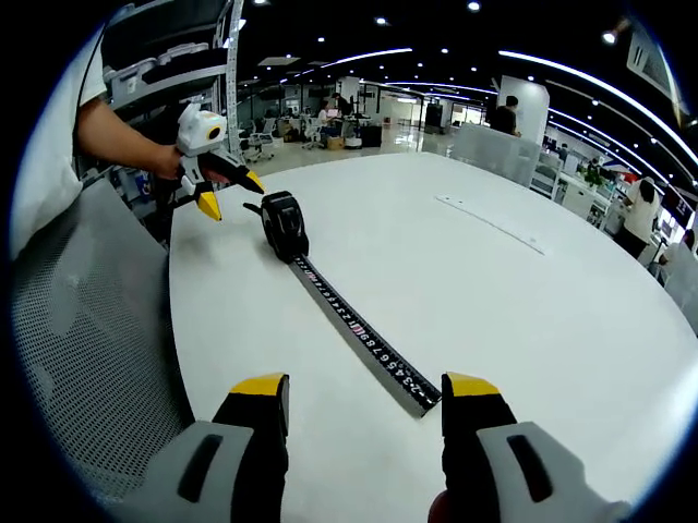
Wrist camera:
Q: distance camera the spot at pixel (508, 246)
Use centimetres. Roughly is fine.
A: Close to 38 centimetres.
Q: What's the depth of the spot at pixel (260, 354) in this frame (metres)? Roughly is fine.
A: It's 0.20 metres away.
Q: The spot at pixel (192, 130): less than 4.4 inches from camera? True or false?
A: False
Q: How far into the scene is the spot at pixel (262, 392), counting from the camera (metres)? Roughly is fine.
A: It's roughly 0.08 metres from the lens.
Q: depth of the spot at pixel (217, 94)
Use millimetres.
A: The depth is 1009 millimetres.
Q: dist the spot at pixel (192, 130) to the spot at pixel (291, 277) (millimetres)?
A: Close to 277 millimetres.
